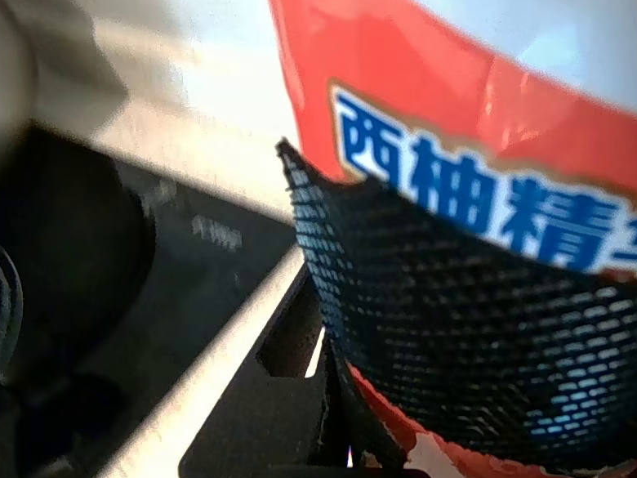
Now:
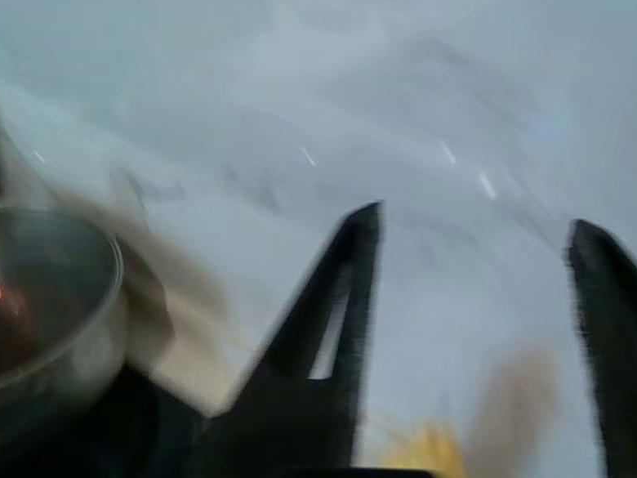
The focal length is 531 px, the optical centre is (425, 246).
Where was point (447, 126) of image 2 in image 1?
out of view
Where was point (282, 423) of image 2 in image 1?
on the gripper
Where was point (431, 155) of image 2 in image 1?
out of view
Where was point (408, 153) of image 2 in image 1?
out of view
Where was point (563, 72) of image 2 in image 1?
out of view
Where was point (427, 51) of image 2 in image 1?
out of view
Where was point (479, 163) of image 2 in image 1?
out of view
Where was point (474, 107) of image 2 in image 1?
out of view
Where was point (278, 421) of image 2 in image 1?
on the gripper
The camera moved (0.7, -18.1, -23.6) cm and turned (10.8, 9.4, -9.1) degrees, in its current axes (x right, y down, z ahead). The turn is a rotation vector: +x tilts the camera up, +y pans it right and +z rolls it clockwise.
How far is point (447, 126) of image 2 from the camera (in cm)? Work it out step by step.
Same point in image 1: out of view, so can't triangulate
Depth by eye ≈ 26.2 cm
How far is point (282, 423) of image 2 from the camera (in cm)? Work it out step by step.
Same point in image 1: it moves with the camera, so can't triangulate
Depth by eye ≈ 7.9 cm
